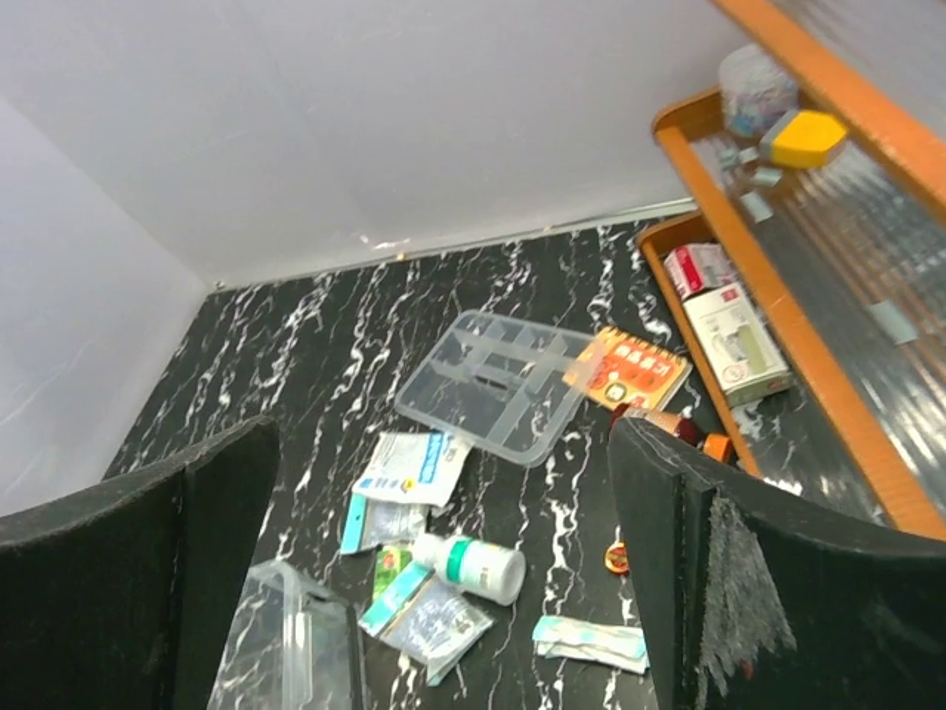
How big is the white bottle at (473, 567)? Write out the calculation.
Physical size ≈ 10.6 cm
Edges: (411, 551), (522, 581)
Size in the image = √((522 - 411)² + (581 - 551)²) = 115 px
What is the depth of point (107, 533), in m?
0.077
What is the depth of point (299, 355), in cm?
82.8
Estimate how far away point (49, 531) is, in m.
0.073
